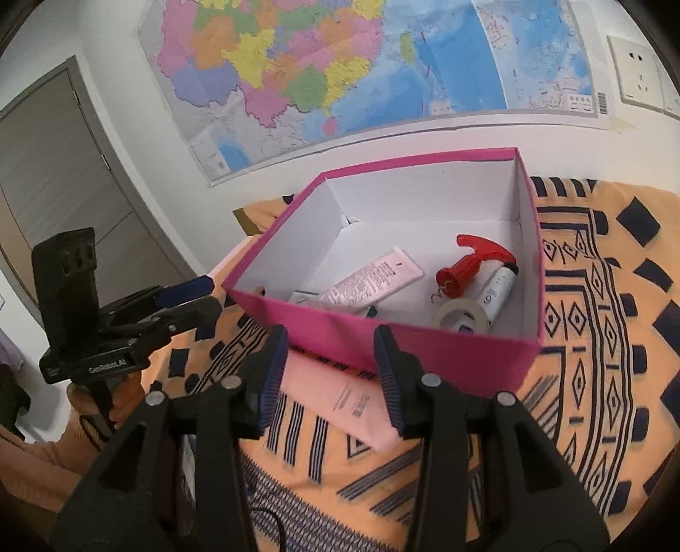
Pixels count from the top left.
The tape roll at pixel (x=459, y=316) or the surface at (x=297, y=343), farther from camera? Answer: It would be the surface at (x=297, y=343).
Compute the depth of the surface at (x=315, y=297) in camera coordinates. Answer: Around 31.0 centimeters.
From the camera, how far is the surface at (x=333, y=78)? Answer: Roughly 31.7 centimeters from the viewpoint.
Compare the depth of the surface at (x=280, y=74) and the surface at (x=228, y=401). Which is farther? Answer: The surface at (x=280, y=74) lies farther out.
How far is the surface at (x=280, y=74) from the tape roll at pixel (x=459, y=316)? Answer: Estimated: 44.5 centimeters.
In terms of distance to the camera, which is greater: the surface at (x=440, y=293) or the surface at (x=226, y=265)? Answer: The surface at (x=226, y=265), I'd say.
